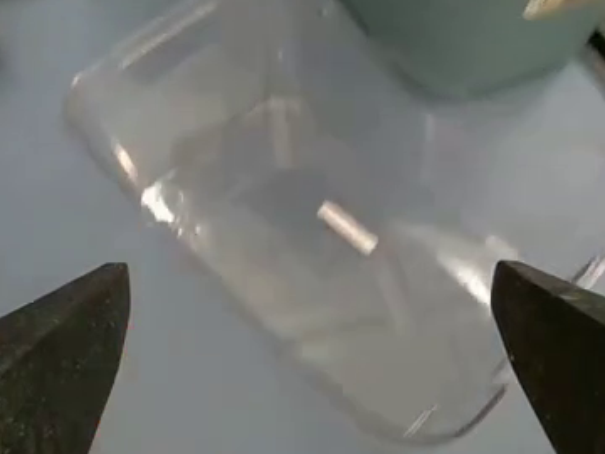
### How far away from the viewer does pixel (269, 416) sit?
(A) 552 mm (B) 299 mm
(B) 299 mm

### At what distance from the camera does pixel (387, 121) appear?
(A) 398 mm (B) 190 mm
(A) 398 mm

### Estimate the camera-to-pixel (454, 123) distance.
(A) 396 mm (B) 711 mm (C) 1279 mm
(A) 396 mm

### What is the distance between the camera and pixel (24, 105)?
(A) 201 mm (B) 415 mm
(B) 415 mm

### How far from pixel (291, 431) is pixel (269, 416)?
14 mm

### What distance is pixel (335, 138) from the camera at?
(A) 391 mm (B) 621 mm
(A) 391 mm

